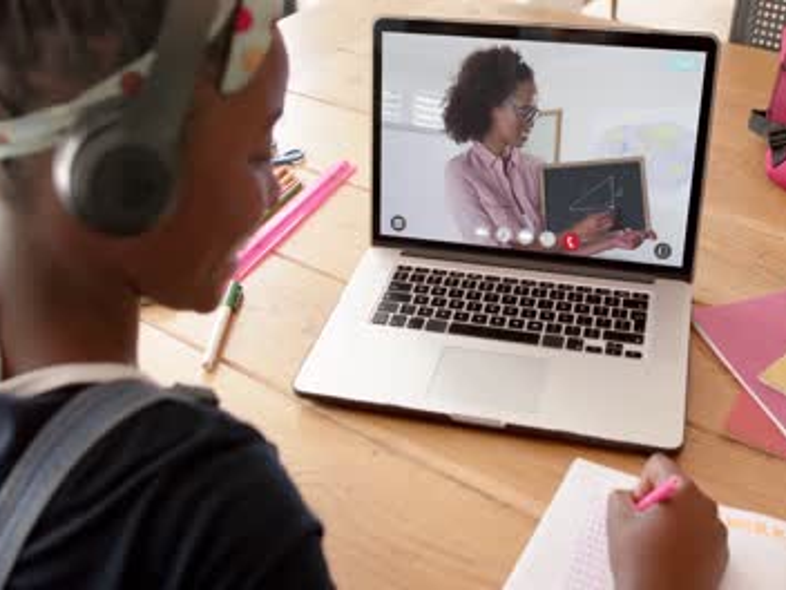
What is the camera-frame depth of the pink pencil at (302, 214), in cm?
110.9
